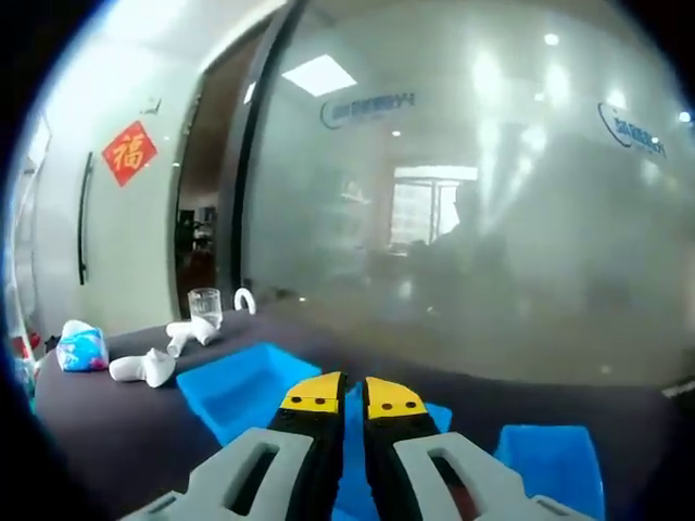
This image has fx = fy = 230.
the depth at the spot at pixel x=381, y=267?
44.5 centimetres

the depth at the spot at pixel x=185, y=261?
119.1 centimetres

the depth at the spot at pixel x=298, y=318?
57.3 centimetres

